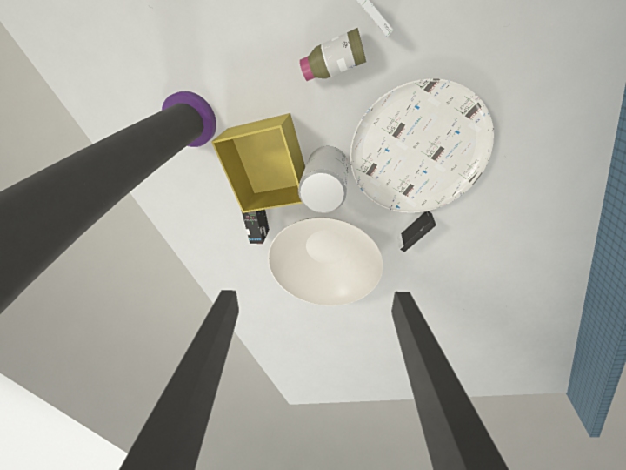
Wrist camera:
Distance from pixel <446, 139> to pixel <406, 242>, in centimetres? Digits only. 19
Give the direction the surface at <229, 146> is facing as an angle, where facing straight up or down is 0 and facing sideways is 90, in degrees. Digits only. 90
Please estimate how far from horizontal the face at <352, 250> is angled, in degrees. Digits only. 32
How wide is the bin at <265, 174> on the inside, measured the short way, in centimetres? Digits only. 11
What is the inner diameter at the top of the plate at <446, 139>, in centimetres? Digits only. 22
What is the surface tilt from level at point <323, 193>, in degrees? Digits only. 0
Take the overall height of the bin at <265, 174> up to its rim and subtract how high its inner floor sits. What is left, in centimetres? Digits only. 7
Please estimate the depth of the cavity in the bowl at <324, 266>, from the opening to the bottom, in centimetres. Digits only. 6
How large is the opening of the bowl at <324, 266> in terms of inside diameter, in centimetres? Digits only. 23
